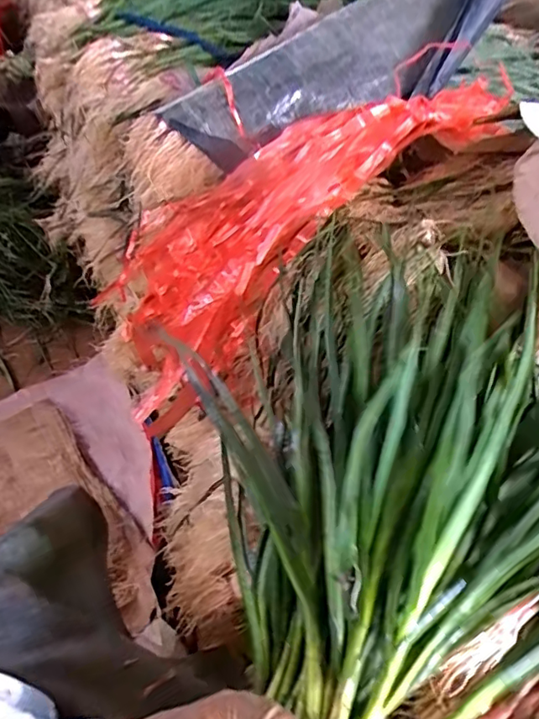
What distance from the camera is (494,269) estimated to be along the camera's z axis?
0.464m

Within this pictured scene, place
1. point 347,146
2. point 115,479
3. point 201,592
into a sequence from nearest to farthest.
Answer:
point 201,592 → point 347,146 → point 115,479

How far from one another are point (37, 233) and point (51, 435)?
27.00 inches

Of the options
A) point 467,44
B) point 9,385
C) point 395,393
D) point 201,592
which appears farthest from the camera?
point 9,385

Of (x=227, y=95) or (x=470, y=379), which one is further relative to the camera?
(x=227, y=95)

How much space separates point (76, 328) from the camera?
1.228 m

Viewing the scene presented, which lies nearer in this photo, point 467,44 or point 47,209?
point 467,44

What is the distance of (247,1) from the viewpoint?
31.67 inches

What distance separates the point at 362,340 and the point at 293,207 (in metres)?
0.184

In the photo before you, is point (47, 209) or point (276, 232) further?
point (47, 209)

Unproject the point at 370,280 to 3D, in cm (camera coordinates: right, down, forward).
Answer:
(9.3, -7.3, 49.8)

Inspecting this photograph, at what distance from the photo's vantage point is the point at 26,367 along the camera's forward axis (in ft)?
3.824

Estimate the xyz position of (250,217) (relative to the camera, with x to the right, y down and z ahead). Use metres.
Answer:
(-0.021, -0.155, 0.593)

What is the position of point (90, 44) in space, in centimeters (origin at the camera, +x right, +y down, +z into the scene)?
(-21.8, -38.4, 65.9)

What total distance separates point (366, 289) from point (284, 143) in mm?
214

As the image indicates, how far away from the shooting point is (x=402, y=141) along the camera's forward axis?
578mm

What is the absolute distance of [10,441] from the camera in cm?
94.8

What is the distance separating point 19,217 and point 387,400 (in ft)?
4.156

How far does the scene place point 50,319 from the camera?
1260mm

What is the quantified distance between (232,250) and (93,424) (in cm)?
50.0

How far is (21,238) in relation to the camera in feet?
4.308

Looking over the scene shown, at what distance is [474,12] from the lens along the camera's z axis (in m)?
0.668

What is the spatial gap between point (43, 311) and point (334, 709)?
3.890ft
